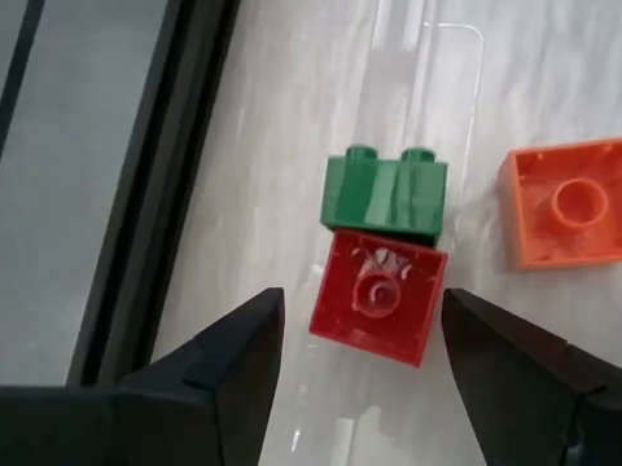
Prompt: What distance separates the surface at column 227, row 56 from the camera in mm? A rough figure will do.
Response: The distance from the camera to the surface at column 227, row 56 is 178 millimetres.

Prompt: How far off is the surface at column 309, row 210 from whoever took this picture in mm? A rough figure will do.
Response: From the lens, the surface at column 309, row 210 is about 158 millimetres away.

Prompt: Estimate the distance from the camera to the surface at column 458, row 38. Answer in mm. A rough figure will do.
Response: Relative to the camera, the surface at column 458, row 38 sits at a depth of 153 millimetres.

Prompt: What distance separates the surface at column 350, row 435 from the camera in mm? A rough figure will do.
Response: The z-distance from the camera to the surface at column 350, row 435 is 141 millimetres.

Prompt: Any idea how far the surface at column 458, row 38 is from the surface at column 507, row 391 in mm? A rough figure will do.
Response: As the crow flies, the surface at column 458, row 38 to the surface at column 507, row 391 is 129 millimetres.

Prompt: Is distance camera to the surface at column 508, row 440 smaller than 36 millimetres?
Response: Nope.

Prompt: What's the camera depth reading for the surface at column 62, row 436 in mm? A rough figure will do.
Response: The image puts the surface at column 62, row 436 at a depth of 37 millimetres.

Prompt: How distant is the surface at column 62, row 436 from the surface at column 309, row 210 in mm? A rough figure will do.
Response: The distance of the surface at column 309, row 210 from the surface at column 62, row 436 is about 126 millimetres.

